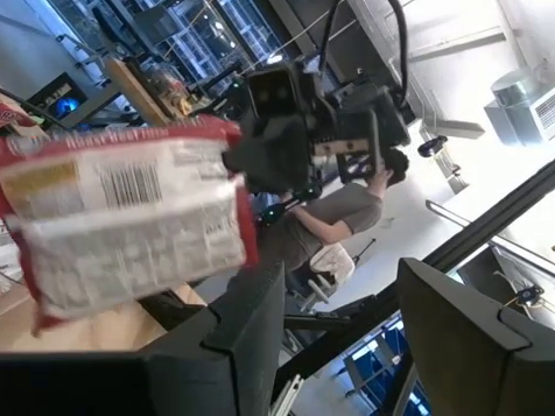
[request] left or right of the gripper, the packet @ x=119, y=201?
[reply] left
[request] How far should I advance the hand so its fingertips are level with the packet @ x=119, y=201 (inches)? Digits only.
[reply] 4.4
